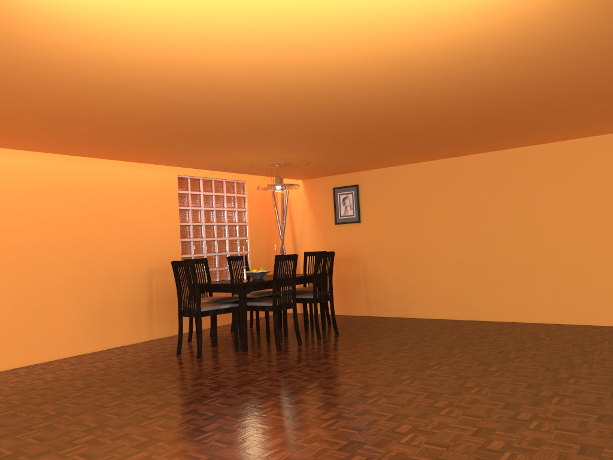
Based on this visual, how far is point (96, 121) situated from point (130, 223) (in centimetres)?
209

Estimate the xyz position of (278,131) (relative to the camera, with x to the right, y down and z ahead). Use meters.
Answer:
(-0.20, -0.72, 3.90)

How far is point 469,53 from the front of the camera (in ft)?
8.07

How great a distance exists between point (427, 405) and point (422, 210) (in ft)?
11.0

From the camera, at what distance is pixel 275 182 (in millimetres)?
5372

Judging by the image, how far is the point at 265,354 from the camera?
4.31 metres

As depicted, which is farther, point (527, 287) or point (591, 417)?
point (527, 287)

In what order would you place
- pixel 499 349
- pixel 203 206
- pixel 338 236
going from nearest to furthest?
pixel 499 349 → pixel 203 206 → pixel 338 236

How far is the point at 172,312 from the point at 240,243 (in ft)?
4.25

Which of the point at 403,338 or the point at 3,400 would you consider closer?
the point at 3,400

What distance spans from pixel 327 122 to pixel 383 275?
9.37ft

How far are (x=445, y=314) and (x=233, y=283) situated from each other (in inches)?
94.7

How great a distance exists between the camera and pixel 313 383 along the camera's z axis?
10.9ft

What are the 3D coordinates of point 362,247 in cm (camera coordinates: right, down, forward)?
(67, 20, 631)

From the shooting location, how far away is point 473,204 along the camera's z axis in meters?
5.49

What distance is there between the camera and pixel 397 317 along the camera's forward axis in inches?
238

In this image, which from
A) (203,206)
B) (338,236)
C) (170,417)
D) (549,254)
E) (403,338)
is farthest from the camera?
(338,236)

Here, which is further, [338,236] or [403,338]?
[338,236]

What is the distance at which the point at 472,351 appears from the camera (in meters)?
4.00

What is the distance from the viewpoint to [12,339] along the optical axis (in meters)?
4.32

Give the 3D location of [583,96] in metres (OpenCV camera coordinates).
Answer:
(1.76, -0.85, 3.38)

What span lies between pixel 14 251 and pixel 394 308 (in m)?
3.87

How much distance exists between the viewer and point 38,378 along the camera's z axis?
390 centimetres
